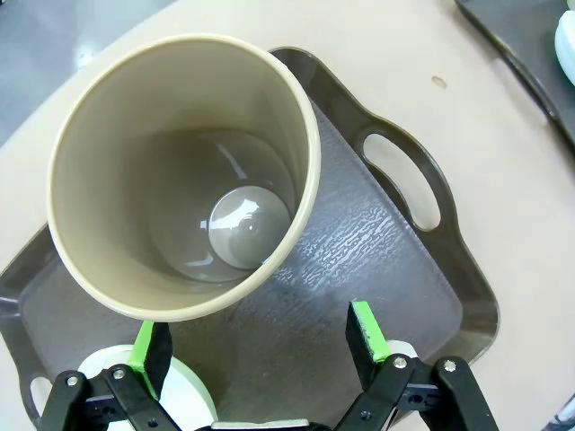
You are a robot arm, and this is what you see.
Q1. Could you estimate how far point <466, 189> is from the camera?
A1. 244 mm

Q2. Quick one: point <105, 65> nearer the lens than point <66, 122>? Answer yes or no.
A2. no

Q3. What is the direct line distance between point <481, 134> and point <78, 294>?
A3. 391 mm

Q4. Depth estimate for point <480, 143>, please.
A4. 248 mm

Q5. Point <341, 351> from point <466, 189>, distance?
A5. 168 mm

